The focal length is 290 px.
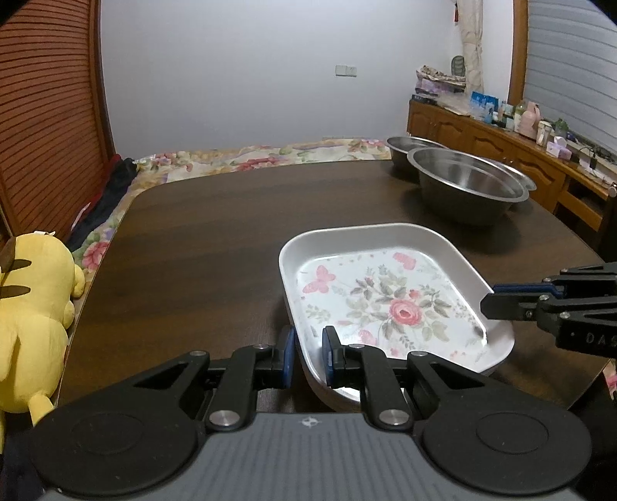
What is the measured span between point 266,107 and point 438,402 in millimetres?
2174

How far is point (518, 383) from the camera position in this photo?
0.506 ft

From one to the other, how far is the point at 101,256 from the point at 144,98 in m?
1.63

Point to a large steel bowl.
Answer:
(468,185)

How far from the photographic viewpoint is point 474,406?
0.06 metres

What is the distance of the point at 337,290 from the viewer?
20.6cm

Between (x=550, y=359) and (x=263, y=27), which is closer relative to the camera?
(x=550, y=359)

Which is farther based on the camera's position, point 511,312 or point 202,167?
point 202,167

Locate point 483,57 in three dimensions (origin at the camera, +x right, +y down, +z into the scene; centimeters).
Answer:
(130.1, -161.0, 145.3)

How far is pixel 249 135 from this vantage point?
6.363 ft

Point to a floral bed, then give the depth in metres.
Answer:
[251,159], 1.235 metres

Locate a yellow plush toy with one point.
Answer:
[27,319]

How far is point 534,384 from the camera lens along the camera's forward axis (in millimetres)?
150

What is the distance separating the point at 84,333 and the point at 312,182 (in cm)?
33.2

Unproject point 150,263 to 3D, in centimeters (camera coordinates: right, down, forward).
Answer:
(-15.9, -0.4, 24.9)

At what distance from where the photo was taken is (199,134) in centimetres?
182.0

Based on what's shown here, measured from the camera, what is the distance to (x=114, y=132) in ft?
5.18

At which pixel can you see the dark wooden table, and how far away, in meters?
[216, 239], 0.280 meters

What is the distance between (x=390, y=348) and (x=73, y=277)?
652mm

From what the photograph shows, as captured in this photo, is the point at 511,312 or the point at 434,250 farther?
the point at 434,250

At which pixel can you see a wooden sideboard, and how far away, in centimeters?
[501,153], 126.7 centimeters

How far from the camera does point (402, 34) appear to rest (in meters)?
1.63

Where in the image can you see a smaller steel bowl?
[410,145]
